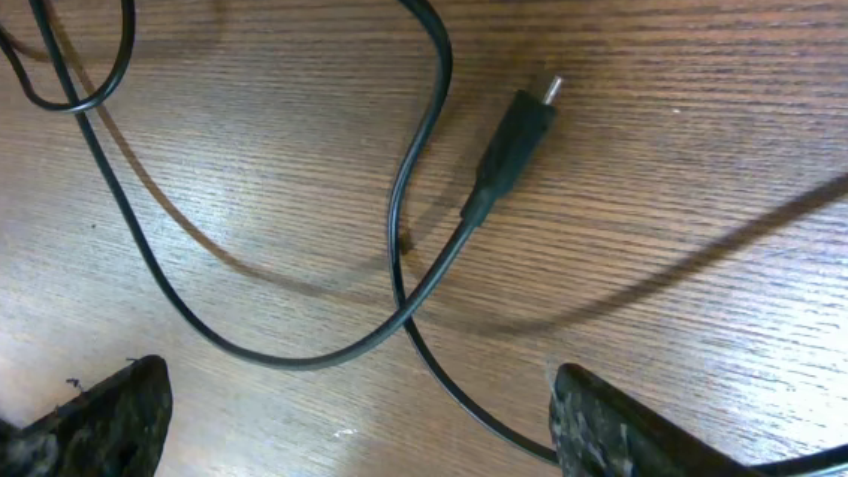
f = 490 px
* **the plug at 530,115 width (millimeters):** 11
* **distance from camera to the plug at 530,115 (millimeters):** 116
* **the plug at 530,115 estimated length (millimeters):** 42
